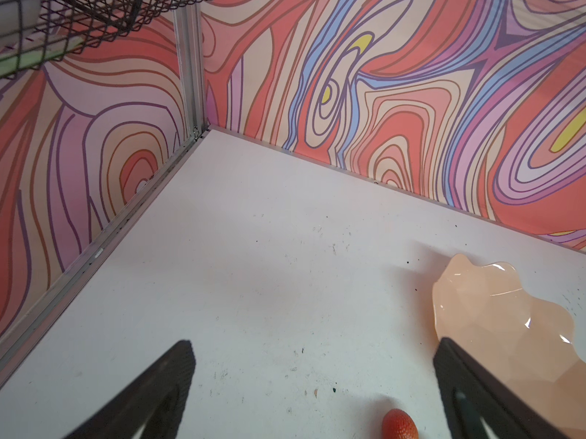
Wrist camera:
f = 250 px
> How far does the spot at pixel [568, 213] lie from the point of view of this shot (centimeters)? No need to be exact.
55 cm
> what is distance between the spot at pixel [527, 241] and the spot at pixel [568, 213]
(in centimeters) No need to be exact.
12 cm
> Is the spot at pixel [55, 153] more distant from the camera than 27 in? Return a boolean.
False
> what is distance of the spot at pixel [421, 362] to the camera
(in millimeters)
338 mm
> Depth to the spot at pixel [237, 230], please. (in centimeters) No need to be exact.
41 cm
